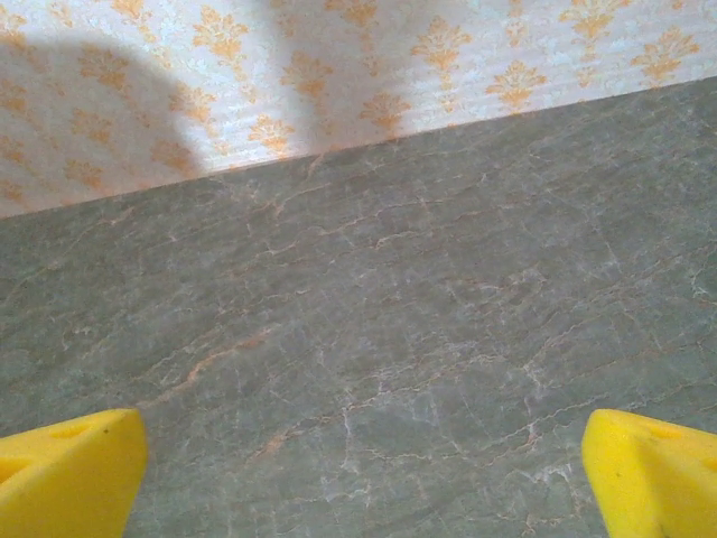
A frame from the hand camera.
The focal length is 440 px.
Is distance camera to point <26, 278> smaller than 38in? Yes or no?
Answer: Yes.
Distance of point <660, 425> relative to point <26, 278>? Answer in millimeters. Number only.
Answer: 685
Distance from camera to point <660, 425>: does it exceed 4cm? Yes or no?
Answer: Yes.
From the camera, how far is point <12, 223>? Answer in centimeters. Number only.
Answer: 64.6
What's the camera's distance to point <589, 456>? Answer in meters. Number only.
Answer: 0.092
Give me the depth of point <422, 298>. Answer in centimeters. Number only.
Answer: 38.9
